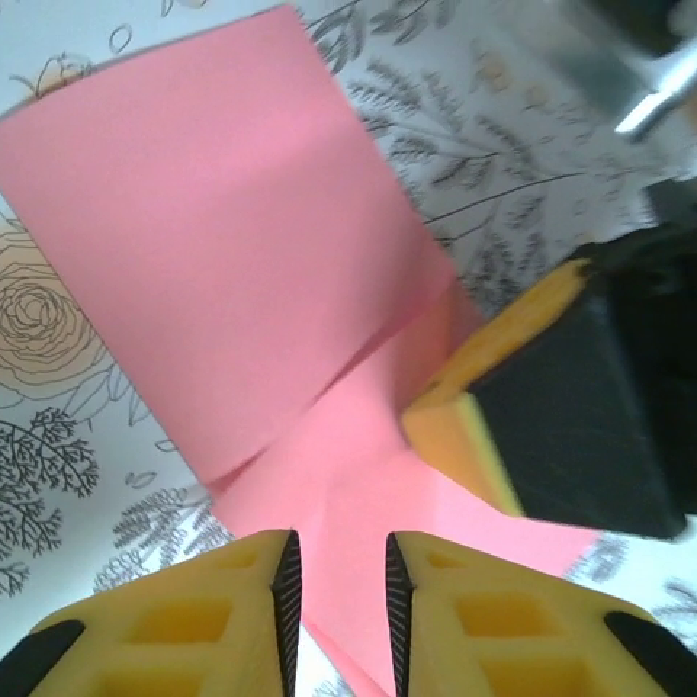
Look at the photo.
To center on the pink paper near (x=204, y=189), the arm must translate left.
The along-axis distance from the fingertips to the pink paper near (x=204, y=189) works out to 9 cm.
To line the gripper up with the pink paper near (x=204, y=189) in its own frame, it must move 4 cm up.
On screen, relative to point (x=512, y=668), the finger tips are higher.
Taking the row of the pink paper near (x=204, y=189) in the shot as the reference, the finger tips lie below it.
